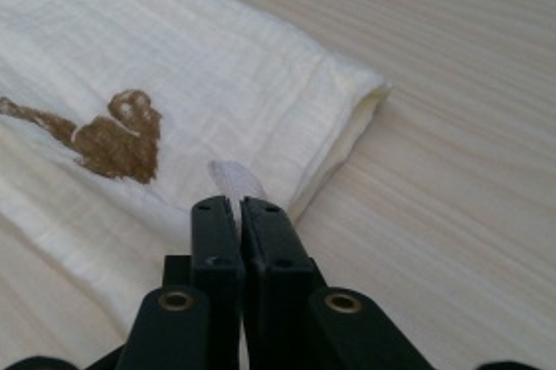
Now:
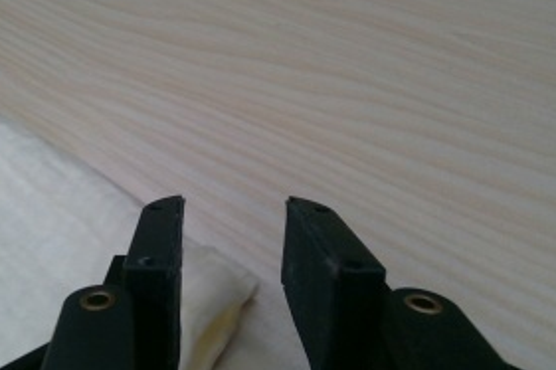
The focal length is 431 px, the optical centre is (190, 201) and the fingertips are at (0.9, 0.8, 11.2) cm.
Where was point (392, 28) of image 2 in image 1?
out of view
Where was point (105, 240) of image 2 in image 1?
[268, 48]
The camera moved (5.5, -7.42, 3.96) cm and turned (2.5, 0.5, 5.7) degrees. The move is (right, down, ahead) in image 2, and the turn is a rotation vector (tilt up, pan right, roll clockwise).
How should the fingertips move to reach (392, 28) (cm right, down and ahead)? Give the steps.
Match in image 1: out of view, so can't triangulate
Depth by eye: about 21.6 cm
Right of the camera: about 10.3 cm
Down from the camera: about -8.7 cm
Offset = (right, down, depth) - fingertips = (10.3, -8.7, 21.6) - (0.9, 0.8, 11.2) = (9.4, -9.5, 10.4) cm
Between the fingers? no
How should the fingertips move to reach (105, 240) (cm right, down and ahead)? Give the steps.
Match in image 1: (268, 48)
Lens distortion: small
With the camera's turn undone = (268, 48) rotated by (-2.5, -0.5, -5.7) degrees = (249, 62)
Shift in y = 62 - 240 = -178 px
Pixels from centre = 62 - 201 = -139 px
Depth = (focal length * move down - pixels from centre * move ahead) / shift = (431 * (-7.42) - (-139) * 3.96) / (-178) = (-3198.02 - (-550.44)) / (-178) = -2647.58 / (-178) = 14.9 cm
Right of the camera = (x - centre x) * depth / focal length = (105 - 190) * 14.9 / 431 = -2.9 cm
Down from the camera = (y - centre y) * depth / focal length = (240 - 201) * 14.9 / 431 = 1.3 cm
Offset = (right, down, depth) - fingertips = (-2.9, 1.3, 14.9) - (0.9, 0.8, 11.2) = (-3.8, 0.5, 3.7) cm
Between the fingers? no
